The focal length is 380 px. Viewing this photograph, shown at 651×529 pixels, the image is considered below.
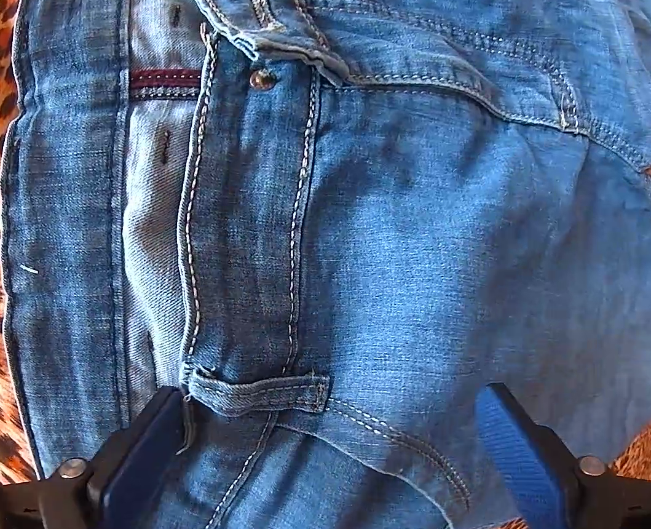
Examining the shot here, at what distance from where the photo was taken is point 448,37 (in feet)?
0.514

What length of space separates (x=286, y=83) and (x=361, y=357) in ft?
0.359

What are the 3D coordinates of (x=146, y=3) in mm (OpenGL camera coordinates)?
(-70, 103, -110)

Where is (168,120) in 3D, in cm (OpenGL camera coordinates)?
(-5.6, 5.2, -12.1)

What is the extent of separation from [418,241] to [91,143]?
0.133 m

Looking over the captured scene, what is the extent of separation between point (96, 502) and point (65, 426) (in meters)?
0.068

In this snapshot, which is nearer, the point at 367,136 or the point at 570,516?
the point at 570,516

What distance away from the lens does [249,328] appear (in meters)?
0.131

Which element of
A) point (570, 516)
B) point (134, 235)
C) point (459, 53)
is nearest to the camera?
point (570, 516)

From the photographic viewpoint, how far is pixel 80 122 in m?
0.110

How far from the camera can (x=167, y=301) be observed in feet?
0.383

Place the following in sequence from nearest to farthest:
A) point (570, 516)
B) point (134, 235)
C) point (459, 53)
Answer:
point (570, 516) < point (134, 235) < point (459, 53)

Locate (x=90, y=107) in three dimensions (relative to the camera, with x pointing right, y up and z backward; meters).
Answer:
(-0.086, 0.058, -0.111)

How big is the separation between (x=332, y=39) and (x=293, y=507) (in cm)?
19.5

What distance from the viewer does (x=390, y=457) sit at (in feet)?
0.452

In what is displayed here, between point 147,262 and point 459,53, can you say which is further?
point 459,53

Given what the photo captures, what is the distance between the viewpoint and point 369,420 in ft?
0.458

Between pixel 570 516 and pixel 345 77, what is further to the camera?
pixel 345 77

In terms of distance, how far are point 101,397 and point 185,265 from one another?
58 millimetres

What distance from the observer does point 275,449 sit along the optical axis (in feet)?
0.447

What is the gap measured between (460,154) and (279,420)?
135 millimetres

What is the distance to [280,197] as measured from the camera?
5.47 inches

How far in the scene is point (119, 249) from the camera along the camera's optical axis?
11.6 centimetres
